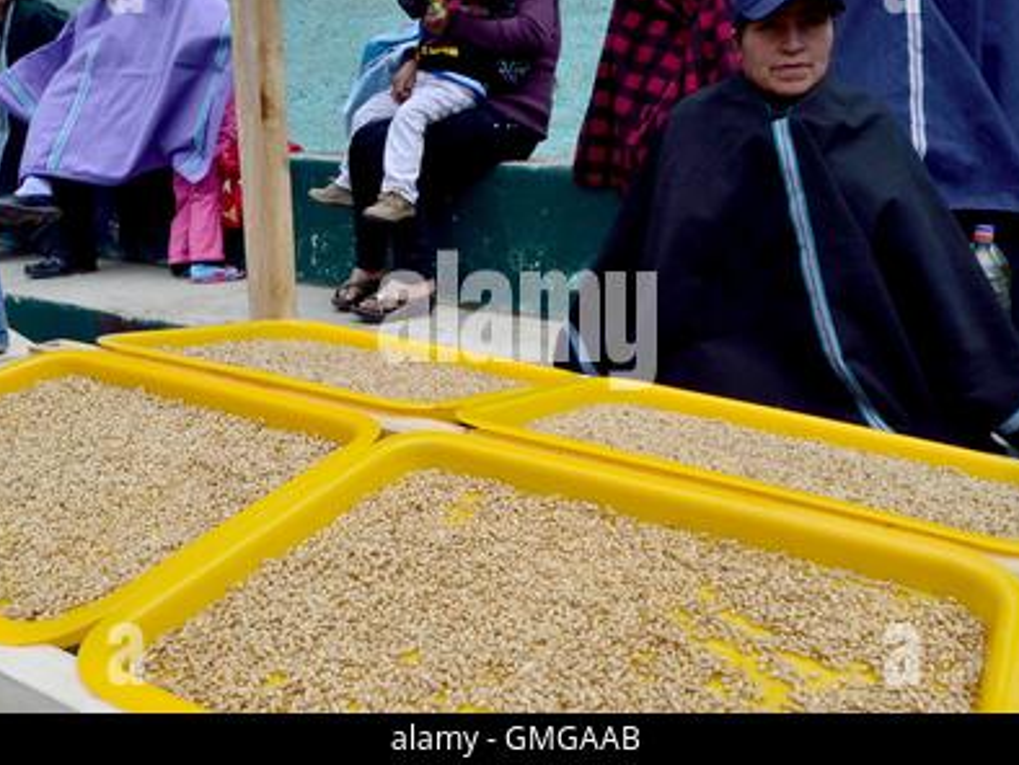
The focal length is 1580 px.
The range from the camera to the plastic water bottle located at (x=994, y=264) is 371 cm.
